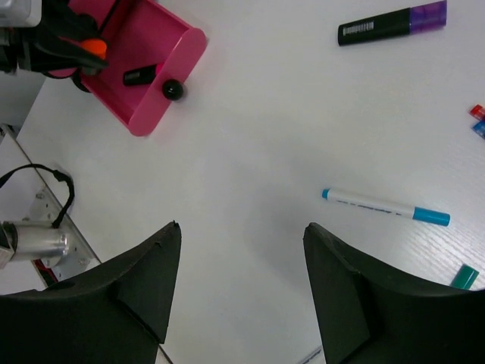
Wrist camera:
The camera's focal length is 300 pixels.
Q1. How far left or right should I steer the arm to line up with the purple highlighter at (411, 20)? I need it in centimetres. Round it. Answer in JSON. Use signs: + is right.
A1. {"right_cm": 17}

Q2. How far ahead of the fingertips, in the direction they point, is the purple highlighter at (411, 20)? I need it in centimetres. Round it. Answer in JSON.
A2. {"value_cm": 24}

